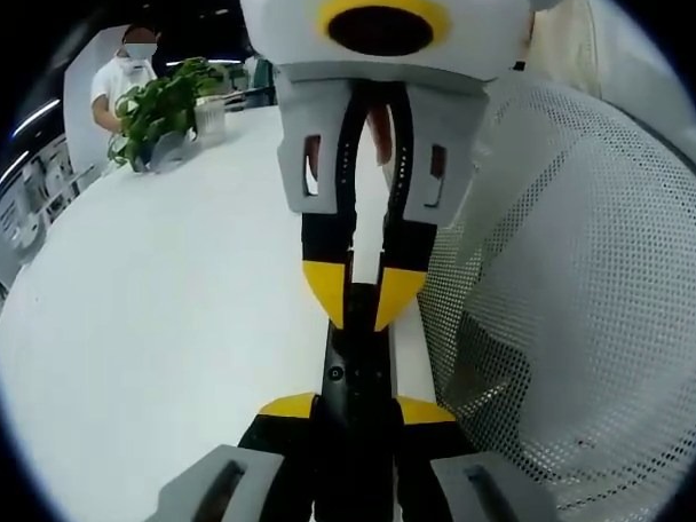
Comparing pixel (x=298, y=402) and pixel (x=371, y=222), the more distant object is pixel (x=371, y=222).
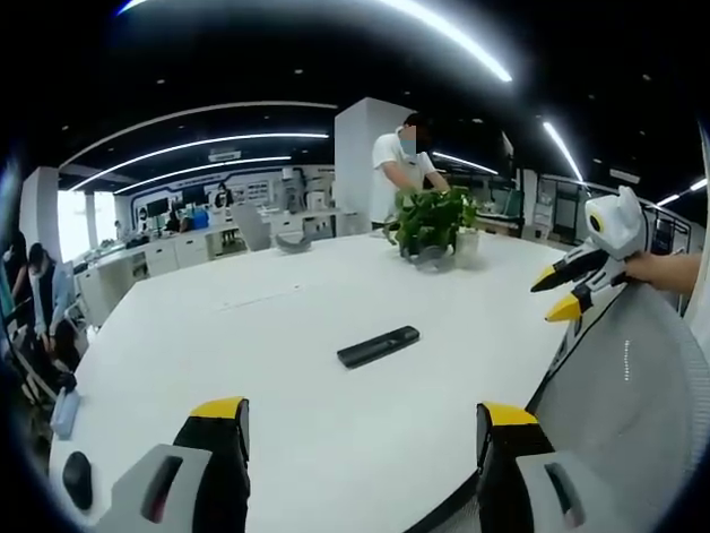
Comparing pixel (x=268, y=148) and pixel (x=432, y=341), the more distant object is pixel (x=268, y=148).
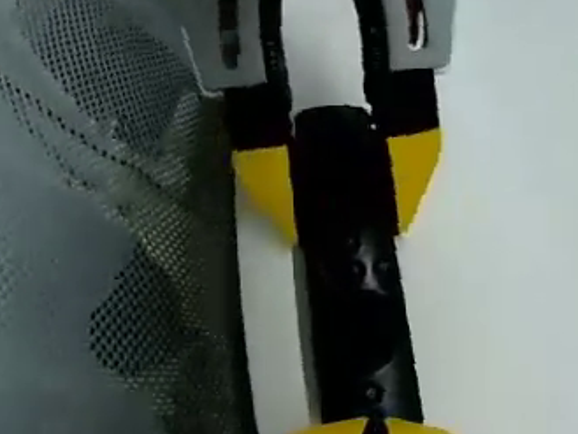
Comparing pixel (x=271, y=144) and pixel (x=245, y=376), the more distant object is pixel (x=245, y=376).
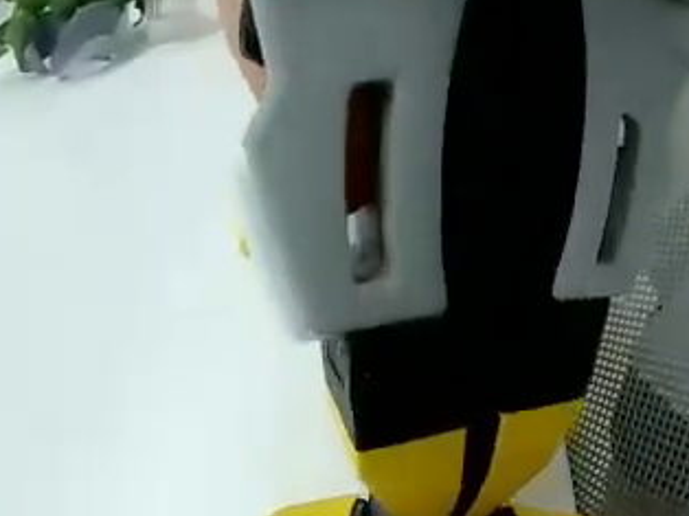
Comparing pixel (x=126, y=304) and pixel (x=183, y=106), the more distant object is pixel (x=183, y=106).
